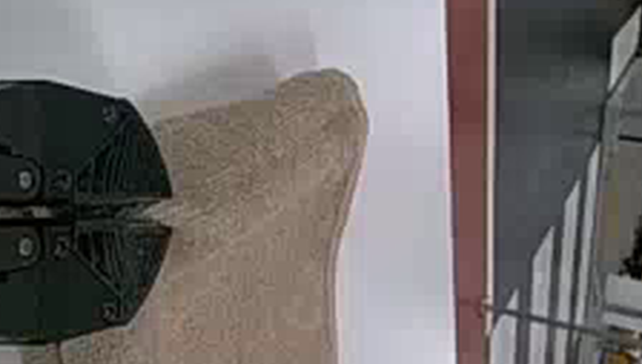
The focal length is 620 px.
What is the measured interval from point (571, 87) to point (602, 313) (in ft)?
12.228

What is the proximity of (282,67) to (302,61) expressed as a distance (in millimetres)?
17

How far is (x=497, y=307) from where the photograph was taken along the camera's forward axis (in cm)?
344.0

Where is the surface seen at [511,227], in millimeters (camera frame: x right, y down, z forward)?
(1200, 289, 3801)

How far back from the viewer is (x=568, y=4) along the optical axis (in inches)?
169.21

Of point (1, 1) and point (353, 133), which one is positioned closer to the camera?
point (1, 1)

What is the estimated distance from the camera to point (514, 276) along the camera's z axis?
404.4 cm

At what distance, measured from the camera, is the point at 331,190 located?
0.363m

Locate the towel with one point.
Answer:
(230,302)

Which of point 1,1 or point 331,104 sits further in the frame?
point 331,104

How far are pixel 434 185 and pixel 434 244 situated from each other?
5.4 cm

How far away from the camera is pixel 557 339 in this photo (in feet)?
18.307

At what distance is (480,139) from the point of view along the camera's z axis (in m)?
3.097

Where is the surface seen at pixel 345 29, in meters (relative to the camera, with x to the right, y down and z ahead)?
(0.015, -0.088, 0.365)

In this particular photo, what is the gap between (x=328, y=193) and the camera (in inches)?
14.22

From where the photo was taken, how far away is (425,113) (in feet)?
1.537

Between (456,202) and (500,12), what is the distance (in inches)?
38.96
